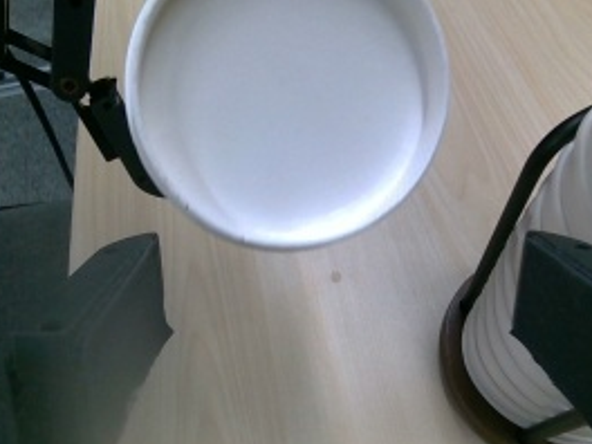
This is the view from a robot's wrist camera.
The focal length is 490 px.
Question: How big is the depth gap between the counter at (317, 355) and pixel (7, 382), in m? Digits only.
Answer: 0.186

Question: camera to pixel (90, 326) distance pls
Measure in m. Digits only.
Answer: 0.068

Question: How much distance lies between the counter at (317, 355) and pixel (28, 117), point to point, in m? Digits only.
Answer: 1.281

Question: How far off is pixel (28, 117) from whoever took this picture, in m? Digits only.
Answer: 1.264

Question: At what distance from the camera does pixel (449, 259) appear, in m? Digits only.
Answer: 0.276

